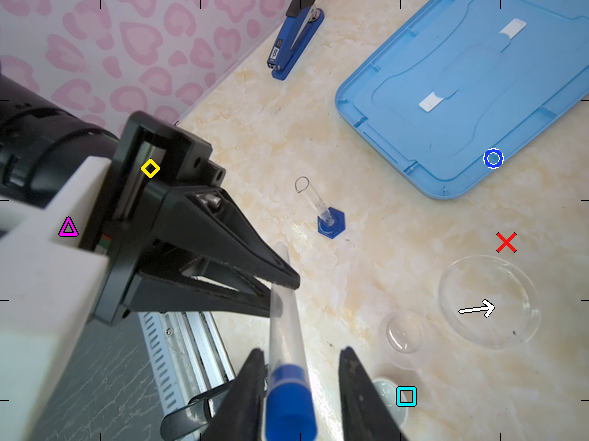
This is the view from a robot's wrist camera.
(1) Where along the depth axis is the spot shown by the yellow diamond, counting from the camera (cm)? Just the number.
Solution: 11.6
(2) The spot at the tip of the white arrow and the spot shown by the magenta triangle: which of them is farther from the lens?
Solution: spot at the tip of the white arrow
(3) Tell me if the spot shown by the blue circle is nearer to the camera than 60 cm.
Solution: Yes
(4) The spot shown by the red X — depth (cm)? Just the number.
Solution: 27.7
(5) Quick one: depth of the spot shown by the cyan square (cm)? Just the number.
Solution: 27.3
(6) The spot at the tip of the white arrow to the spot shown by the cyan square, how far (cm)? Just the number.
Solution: 13.2
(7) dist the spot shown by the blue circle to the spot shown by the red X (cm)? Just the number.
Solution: 9.8
